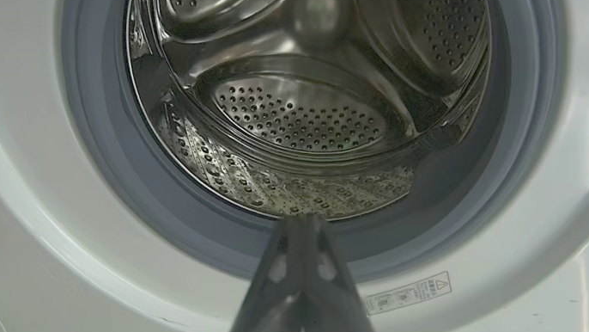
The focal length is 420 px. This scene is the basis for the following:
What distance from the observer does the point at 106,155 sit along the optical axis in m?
0.343

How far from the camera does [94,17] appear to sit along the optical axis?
294 millimetres

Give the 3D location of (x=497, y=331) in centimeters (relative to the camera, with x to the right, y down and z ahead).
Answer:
(18.5, 15.1, 36.7)

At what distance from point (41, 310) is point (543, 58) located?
49.0 centimetres

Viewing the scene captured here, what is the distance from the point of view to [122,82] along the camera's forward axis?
0.374m

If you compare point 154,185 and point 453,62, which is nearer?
point 154,185

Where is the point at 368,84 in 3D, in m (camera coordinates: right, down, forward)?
(0.119, -0.129, 0.692)

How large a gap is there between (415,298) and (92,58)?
33.4 centimetres

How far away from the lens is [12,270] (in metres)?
0.390

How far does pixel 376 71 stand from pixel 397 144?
13.6 centimetres

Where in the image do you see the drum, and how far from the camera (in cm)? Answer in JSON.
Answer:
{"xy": [312, 102], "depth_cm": 72.2}

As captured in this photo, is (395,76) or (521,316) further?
(395,76)

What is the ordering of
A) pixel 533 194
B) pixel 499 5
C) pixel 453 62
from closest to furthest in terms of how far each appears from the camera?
1. pixel 499 5
2. pixel 533 194
3. pixel 453 62

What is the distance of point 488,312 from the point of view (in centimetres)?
35.9

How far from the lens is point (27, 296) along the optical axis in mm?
406

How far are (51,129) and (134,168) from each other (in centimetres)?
6.8

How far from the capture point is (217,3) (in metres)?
0.664

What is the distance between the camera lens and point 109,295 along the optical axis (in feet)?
1.289
